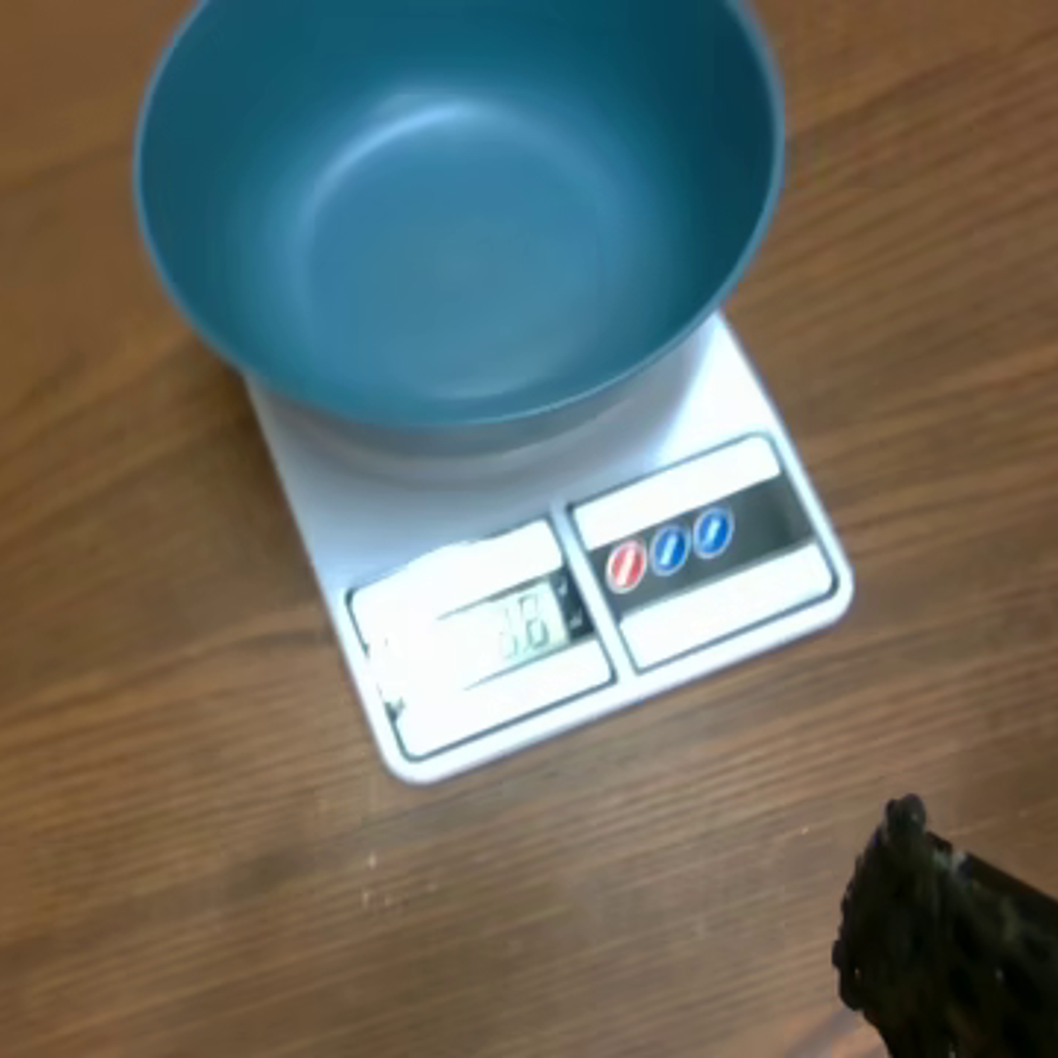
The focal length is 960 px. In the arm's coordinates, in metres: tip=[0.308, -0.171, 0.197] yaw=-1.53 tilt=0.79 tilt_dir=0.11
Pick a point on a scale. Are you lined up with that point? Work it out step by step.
Scale: at (568, 571)
Going straight down, the gripper lands at: (455, 862)
Offset right in the picture ≈ 0.035 m
Offset up in the picture ≈ 0.084 m
Picture right, in the arm's axes = (cos(yaw), sin(yaw)) = (cos(-1.53), sin(-1.53)) = (0.041, -0.999)
Picture up, in the arm's axes = (-sin(yaw), cos(yaw)) = (0.999, 0.041)
Move = offset right * picture right + offset up * picture up = 0.035 * (0.041, -0.999) + 0.084 * (0.999, 0.041) = (0.085, -0.032) m
Target = tip + move = (0.308, -0.171) + (0.085, -0.032) = (0.393, -0.203) m
Length of the move = sqrt(0.085^2 + (-0.032)^2) = 0.091 m
Lined up (within 0.02 m)? 0.091 >= 0.02, so no
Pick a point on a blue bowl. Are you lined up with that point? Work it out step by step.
Blue bowl: at (456, 180)
Going straight down, the gripper lands at: (455, 862)
Offset right in the picture ≈ 0.003 m
Offset up in the picture ≈ 0.207 m
Picture right, in the arm's axes = (cos(yaw), sin(yaw)) = (cos(-1.53), sin(-1.53)) = (0.041, -0.999)
Picture up, in the arm's axes = (-sin(yaw), cos(yaw)) = (0.999, 0.041)
Move = offset right * picture right + offset up * picture up = 0.003 * (0.041, -0.999) + 0.207 * (0.999, 0.041) = (0.207, 0.005) m
Target = tip + move = (0.308, -0.171) + (0.207, 0.005) = (0.515, -0.166) m
Length of the move = sqrt(0.207^2 + 0.005^2) = 0.207 m
Lined up (within 0.02 m)? 0.207 >= 0.02, so no
